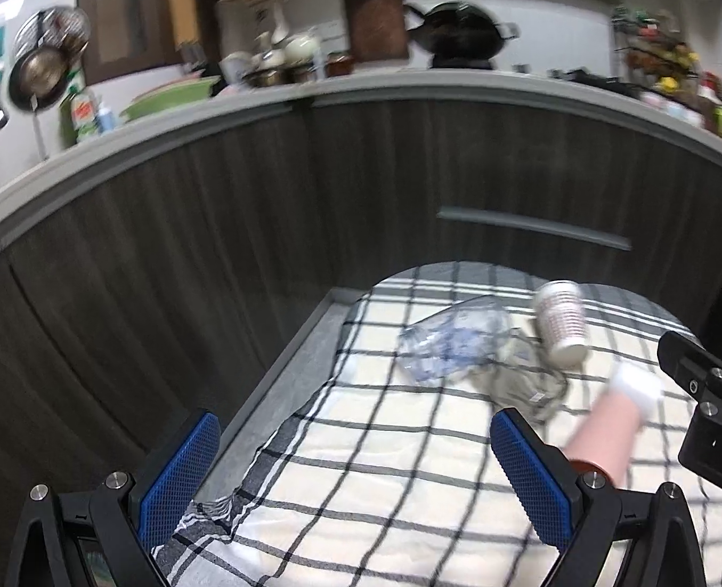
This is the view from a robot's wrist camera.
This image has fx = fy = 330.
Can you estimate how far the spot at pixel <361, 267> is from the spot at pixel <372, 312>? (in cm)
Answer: About 68.4 cm apart.
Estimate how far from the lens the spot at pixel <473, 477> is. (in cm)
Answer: Estimated at 25.1 cm.
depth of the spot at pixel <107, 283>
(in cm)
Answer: That's 42.8 cm.
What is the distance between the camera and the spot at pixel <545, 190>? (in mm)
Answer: Somewhere near 742 mm.
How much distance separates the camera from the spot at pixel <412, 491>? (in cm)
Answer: 24.9 cm.
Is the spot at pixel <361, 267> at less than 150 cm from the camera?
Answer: yes
